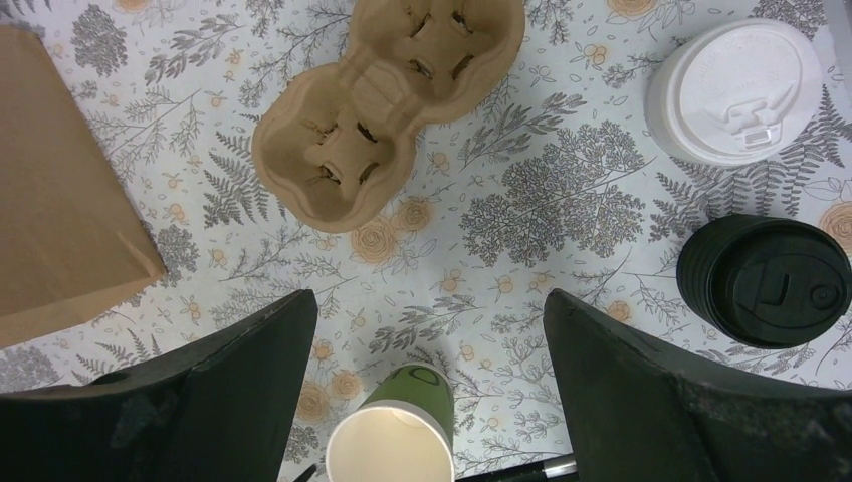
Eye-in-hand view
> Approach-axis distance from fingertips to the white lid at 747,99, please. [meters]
0.16 m
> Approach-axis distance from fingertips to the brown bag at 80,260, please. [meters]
0.13 m
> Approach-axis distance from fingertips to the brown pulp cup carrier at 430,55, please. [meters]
0.24 m
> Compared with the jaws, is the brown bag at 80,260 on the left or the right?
Left
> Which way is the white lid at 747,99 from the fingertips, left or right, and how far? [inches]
Right 8 in
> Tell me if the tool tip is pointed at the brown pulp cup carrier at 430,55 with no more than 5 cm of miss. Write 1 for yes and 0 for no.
1
